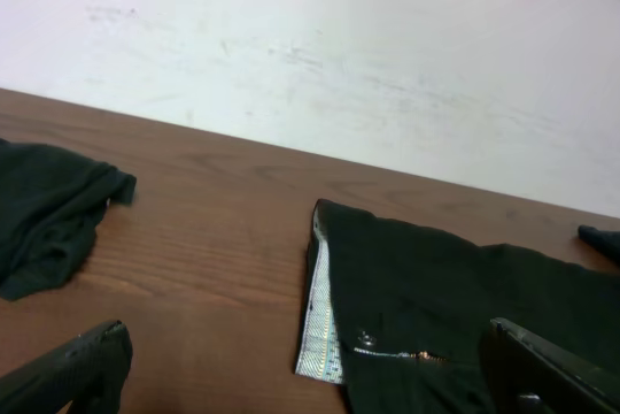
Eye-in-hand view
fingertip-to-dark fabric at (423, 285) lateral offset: right: 11.9cm
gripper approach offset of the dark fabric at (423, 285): 24.0cm
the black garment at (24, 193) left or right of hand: left
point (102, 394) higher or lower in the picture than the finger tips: lower
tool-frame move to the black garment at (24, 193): left: 24.1cm, down: 5.5cm, forward: 21.5cm
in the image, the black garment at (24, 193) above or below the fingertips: above
